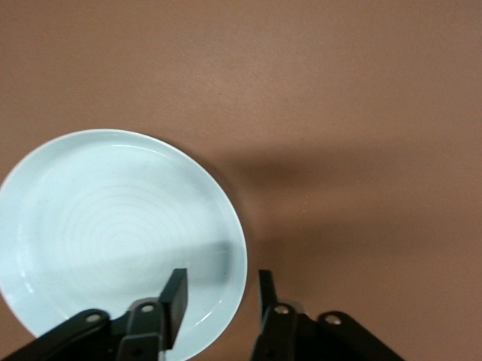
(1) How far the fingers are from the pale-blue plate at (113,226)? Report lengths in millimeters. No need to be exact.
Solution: Around 106 millimetres to the pale-blue plate at (113,226).
